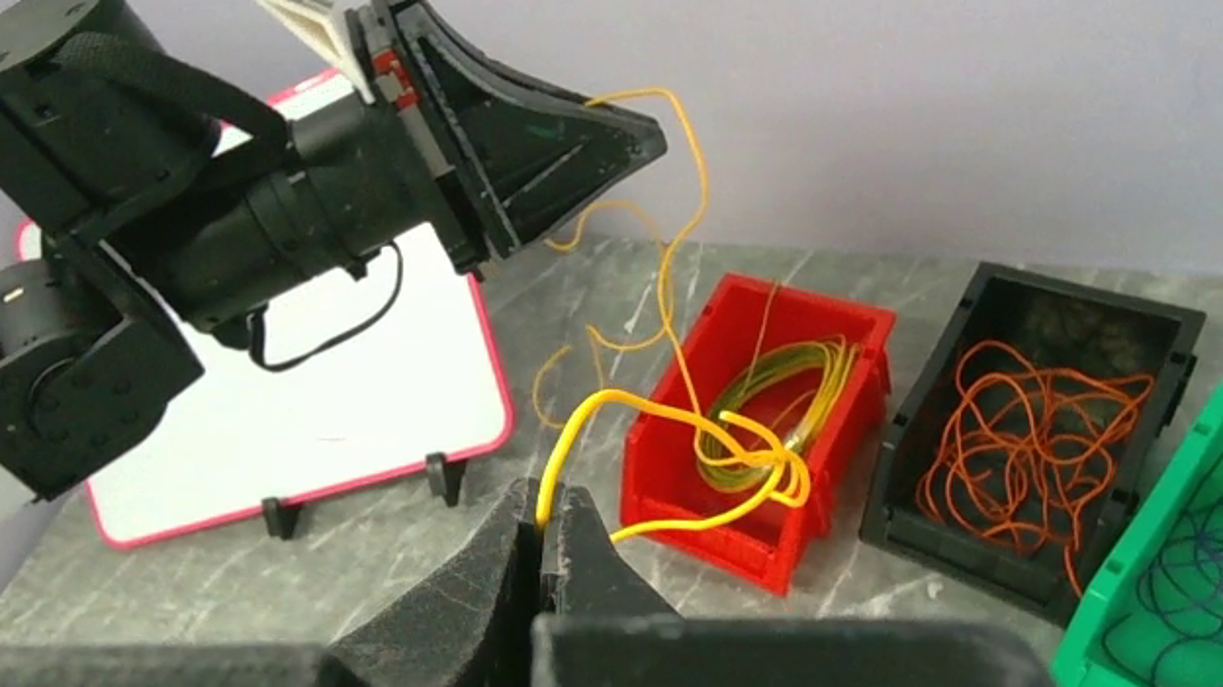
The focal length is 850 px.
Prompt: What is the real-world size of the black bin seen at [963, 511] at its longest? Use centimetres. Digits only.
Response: 18.2

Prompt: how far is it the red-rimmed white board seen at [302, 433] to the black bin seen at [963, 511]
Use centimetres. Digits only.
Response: 47.6

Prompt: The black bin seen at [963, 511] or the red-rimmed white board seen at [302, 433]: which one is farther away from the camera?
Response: red-rimmed white board

